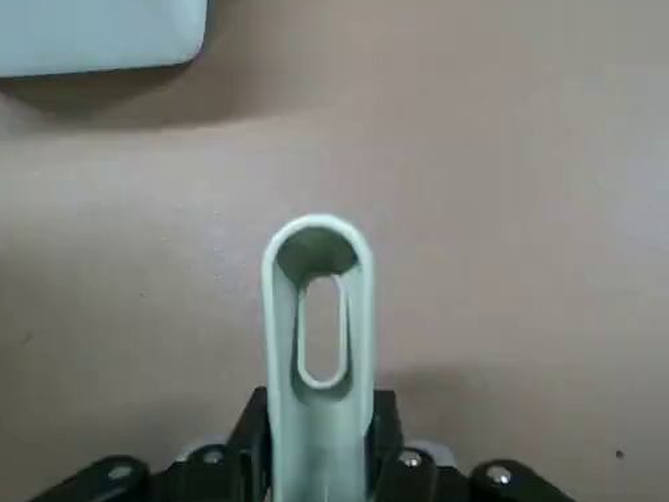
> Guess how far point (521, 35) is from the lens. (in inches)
11.0 in
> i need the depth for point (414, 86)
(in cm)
27.7 cm
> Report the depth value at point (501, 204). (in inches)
10.0 in
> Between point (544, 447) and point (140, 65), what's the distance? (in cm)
28.2 cm
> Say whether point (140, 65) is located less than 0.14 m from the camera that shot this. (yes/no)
No
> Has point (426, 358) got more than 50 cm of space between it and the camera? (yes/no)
No
